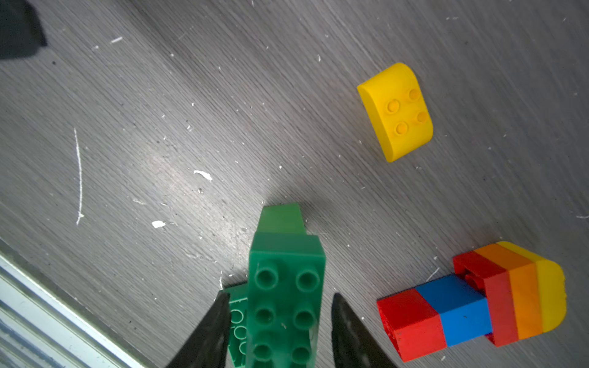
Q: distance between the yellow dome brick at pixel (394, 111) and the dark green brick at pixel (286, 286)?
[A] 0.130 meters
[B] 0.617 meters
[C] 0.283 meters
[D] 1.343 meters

[A]

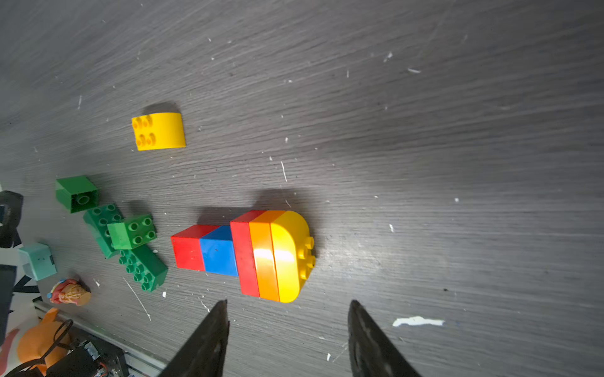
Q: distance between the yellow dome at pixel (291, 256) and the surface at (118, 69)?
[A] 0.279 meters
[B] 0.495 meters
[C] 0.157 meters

[A]

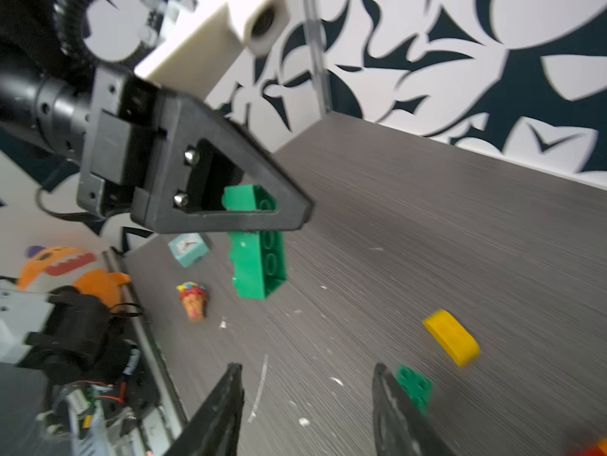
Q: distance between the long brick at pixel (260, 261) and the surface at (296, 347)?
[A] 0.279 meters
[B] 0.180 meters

[A]

